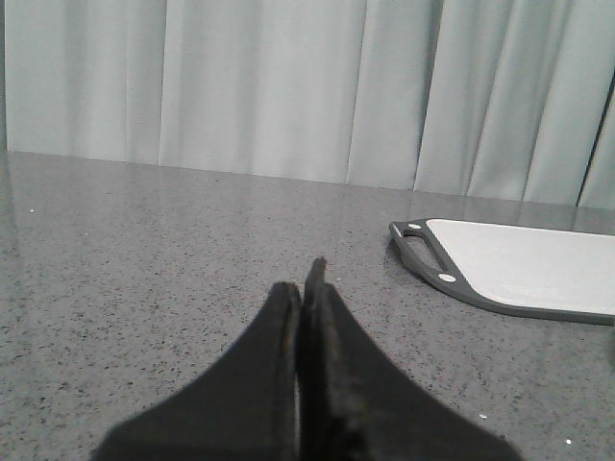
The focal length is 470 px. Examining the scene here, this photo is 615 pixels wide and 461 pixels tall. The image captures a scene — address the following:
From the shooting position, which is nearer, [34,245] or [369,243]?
[34,245]

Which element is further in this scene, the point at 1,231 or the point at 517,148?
the point at 517,148

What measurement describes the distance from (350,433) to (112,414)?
21.9 cm

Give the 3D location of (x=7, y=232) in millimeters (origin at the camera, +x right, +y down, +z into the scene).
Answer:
(-289, 23, 456)

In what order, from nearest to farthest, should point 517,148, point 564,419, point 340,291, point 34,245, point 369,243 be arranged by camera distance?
point 564,419 < point 340,291 < point 34,245 < point 369,243 < point 517,148

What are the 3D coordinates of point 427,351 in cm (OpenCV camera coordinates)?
(8.1, 9.7, 32.2)

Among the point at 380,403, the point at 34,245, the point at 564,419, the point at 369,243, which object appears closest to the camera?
the point at 380,403

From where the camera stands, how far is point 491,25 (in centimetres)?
72.8

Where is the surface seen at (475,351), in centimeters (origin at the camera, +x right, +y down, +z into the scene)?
(11.5, 9.9, 32.8)

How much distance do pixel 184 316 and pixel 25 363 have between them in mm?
99

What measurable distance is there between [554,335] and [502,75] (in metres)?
0.510

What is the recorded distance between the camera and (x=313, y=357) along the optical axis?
98mm

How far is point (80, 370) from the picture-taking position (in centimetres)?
27.1

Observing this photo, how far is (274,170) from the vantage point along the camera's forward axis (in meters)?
0.803

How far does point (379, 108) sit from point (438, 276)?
40.4 centimetres

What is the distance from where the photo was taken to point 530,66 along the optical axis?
0.747m

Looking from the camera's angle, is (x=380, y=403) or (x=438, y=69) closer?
(x=380, y=403)

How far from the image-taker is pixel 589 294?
43.1cm

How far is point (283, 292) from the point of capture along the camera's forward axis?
0.379ft

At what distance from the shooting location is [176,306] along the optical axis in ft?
1.145

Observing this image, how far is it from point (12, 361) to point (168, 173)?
1.659 ft

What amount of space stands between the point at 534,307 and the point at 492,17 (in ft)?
1.669

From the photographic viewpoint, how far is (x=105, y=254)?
42.8cm
